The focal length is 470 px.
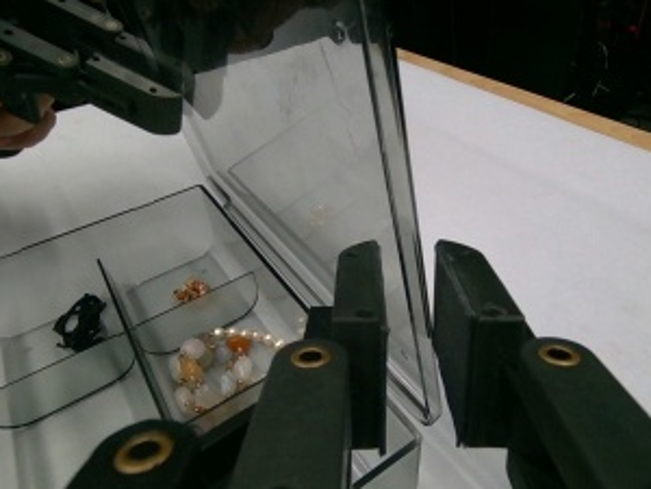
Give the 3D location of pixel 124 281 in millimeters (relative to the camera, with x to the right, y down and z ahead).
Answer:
(-105, 20, 260)

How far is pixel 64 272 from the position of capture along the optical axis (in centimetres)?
24.0

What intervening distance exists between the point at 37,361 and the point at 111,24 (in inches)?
6.30

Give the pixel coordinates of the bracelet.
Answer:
(211, 364)

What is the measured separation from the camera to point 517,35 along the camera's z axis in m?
1.542

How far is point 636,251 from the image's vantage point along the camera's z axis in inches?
9.57

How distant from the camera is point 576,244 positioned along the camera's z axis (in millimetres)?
253

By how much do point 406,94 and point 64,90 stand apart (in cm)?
30.1

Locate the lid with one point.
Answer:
(311,127)

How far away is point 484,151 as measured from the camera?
0.344m

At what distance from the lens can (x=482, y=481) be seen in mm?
163

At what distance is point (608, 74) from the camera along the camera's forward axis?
5.854 feet

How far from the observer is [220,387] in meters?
0.192

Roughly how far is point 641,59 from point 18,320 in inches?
87.04

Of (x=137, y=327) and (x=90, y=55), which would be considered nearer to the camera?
(x=137, y=327)

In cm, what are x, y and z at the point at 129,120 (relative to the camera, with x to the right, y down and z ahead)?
(-8.9, -5.6, 22.4)

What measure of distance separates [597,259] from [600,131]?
18.7 cm

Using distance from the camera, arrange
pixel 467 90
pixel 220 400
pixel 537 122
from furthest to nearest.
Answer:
pixel 467 90
pixel 537 122
pixel 220 400

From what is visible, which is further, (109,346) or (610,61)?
(610,61)
